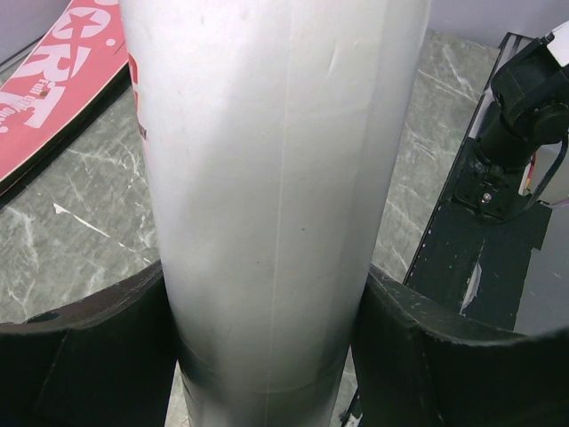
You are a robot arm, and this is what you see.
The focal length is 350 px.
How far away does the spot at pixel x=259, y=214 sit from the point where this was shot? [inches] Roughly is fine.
Close to 3in.
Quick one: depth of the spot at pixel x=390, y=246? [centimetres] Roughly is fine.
The camera is 41cm from the spot at pixel x=390, y=246.
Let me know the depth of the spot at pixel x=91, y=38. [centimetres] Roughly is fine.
About 58cm from the camera.
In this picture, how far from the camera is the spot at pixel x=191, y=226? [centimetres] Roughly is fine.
Looks like 8cm.
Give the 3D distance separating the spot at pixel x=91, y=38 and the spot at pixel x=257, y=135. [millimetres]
The distance is about 669mm.
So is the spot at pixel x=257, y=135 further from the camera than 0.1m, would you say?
no
